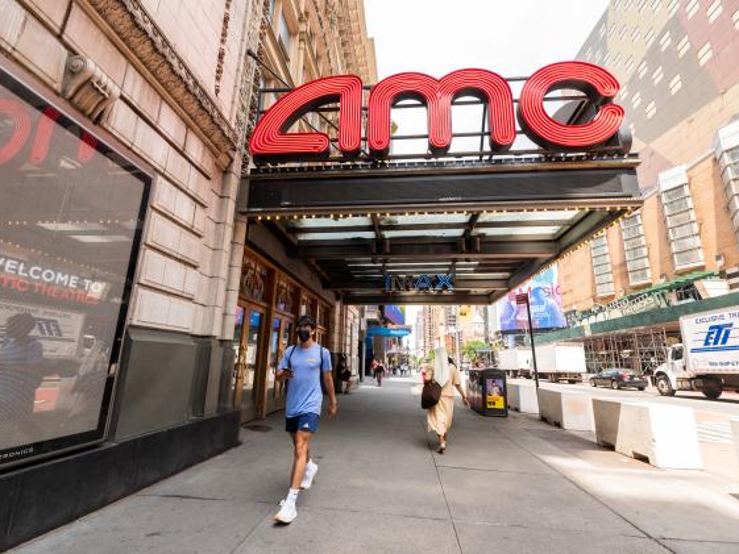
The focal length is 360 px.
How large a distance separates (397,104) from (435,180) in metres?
2.14

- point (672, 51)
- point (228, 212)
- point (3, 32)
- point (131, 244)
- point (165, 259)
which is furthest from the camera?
point (672, 51)

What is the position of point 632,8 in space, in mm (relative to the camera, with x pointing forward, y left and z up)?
(60861, -45338, 46202)

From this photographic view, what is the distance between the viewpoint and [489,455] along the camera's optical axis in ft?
20.5

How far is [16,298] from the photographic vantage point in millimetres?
3007

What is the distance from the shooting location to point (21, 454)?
3.05 meters

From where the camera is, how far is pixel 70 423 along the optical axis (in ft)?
11.5

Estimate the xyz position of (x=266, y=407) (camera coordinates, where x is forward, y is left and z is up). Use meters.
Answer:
(9.45, 2.72, -3.46)

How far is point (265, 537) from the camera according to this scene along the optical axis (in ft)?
10.3

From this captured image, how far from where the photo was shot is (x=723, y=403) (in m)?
16.9

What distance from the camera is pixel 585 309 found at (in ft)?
182

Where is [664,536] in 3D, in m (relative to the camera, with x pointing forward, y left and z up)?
(3.35, -2.80, -2.46)

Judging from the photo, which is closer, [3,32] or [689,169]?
[3,32]

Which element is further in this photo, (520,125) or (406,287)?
(406,287)

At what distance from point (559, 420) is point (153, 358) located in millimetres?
9621

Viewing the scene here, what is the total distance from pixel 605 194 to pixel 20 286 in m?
8.02

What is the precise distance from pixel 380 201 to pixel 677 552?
19.0 feet

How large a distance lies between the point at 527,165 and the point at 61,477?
7.59 metres

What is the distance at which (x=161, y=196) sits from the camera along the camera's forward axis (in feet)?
16.2

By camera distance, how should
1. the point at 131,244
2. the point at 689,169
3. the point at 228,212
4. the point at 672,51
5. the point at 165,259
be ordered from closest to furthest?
the point at 131,244, the point at 165,259, the point at 228,212, the point at 689,169, the point at 672,51

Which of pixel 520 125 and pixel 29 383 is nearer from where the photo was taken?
pixel 29 383

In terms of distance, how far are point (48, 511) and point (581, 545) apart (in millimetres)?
4735

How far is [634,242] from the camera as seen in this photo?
46154 mm
